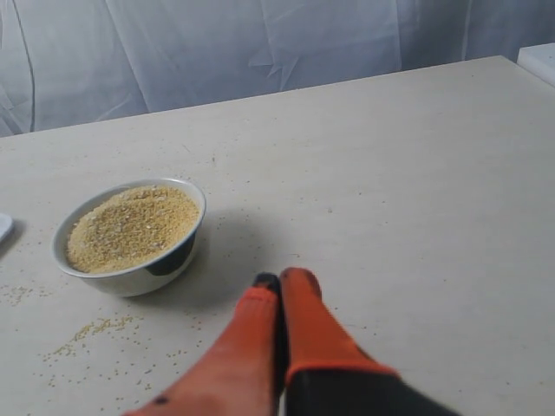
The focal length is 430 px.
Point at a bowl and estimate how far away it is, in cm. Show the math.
Location: (145, 277)
Edges: (57, 264), (204, 215)
Apparent span = sqrt((204 - 57)^2 + (264 - 215)^2) = 155 px
Actual span: about 11.5 cm
Depth = focal length * actual span / apparent span = 430 * 11.5 / 155 = 31.9 cm
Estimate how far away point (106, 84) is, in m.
0.776
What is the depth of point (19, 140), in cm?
66.7
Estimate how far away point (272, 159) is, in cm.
50.9
